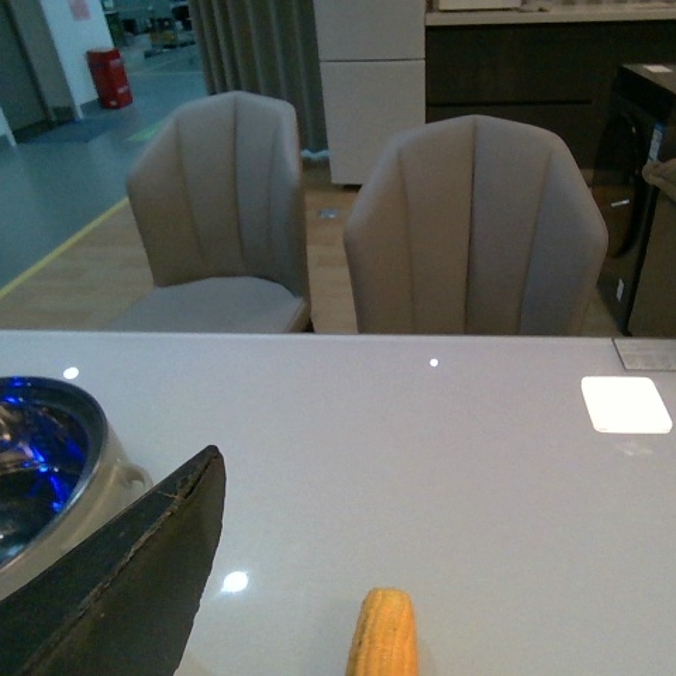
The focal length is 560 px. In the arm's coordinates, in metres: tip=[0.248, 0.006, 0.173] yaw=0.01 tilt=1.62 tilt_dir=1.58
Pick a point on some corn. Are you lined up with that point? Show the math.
Corn: at (383, 635)
Spot straight below the gripper: below the picture
Gap right in the picture ≈ -0.033 m
Gap up in the picture ≈ 0.163 m
Picture right, in the arm's axes = (cos(yaw), sin(yaw)) = (cos(0.01), sin(0.01)) = (1.000, 0.010)
Picture up, in the arm's axes = (-sin(yaw), cos(yaw)) = (-0.010, 1.000)
Move = gap right × picture right + gap up × picture up = -0.033 × (1.000, 0.010) + 0.163 × (-0.010, 1.000) = (-0.035, 0.163) m
Goal = tip + move = (0.248, 0.006) + (-0.035, 0.163) = (0.213, 0.169) m
Length of the move = √((-0.035)² + 0.163²) = 0.167 m
Lined up (within 0.02 m)? 0.167 ≥ 0.02, so no
